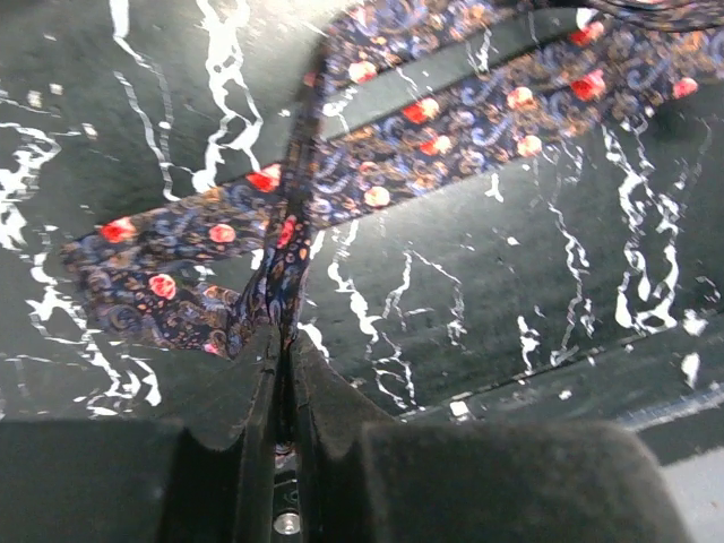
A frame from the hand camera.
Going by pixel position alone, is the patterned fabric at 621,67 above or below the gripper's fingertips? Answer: above
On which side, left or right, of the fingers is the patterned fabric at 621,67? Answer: right
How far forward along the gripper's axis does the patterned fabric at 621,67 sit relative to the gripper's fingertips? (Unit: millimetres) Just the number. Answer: 163
